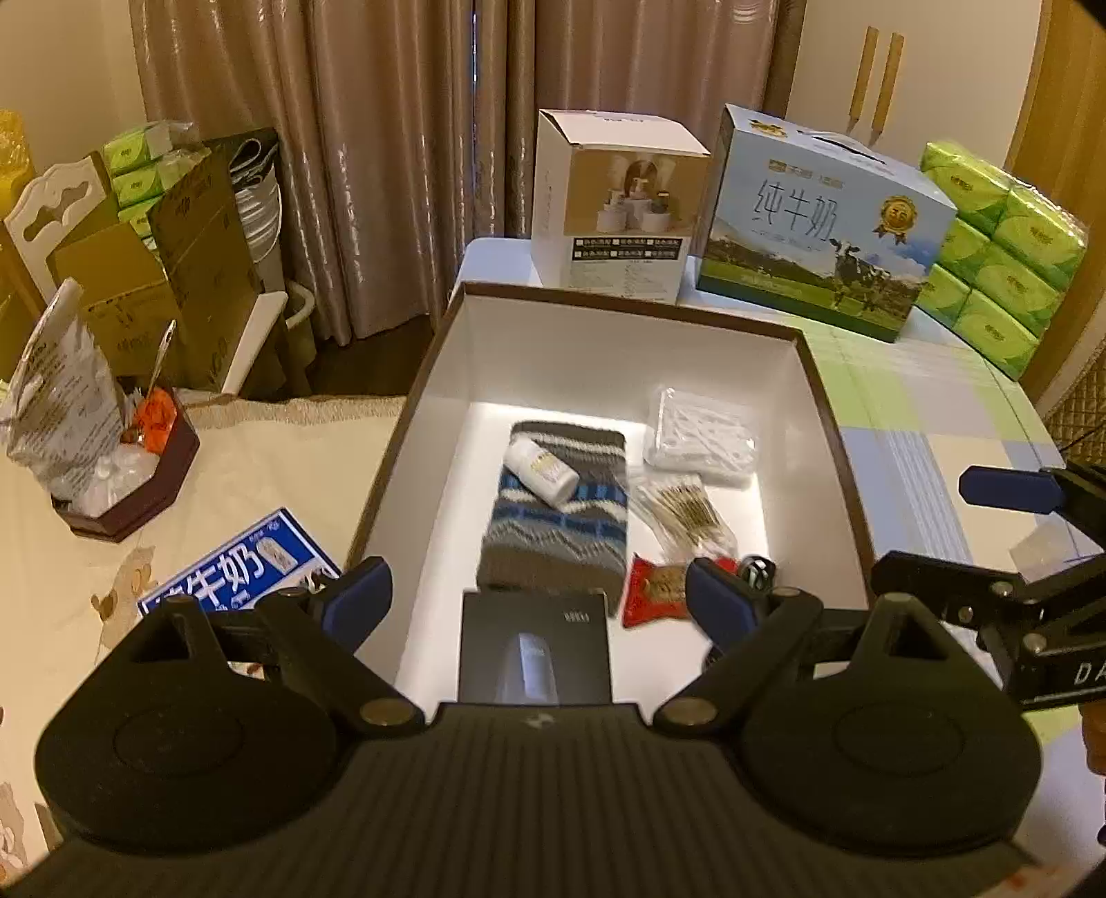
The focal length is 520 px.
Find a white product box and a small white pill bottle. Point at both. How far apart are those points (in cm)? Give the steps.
White product box: pixel (619, 208), depth ≈ 41.8 cm
Small white pill bottle: pixel (540, 470), depth ≈ 33.0 cm
Gap in the image plane ≈ 23.3 cm
Depth gap = 41.8 − 33.0 = 8.8 cm
Straight-line distance = √(gap in the image plane² + depth gap²) = √(23.3² + 8.8²) = 24.9 cm
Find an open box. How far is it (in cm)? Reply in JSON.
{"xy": [821, 411], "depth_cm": 28.5}
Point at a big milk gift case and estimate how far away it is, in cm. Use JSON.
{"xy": [823, 222], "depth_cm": 44.9}
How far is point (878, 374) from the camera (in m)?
0.49
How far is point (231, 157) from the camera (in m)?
0.92
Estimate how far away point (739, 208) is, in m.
0.47
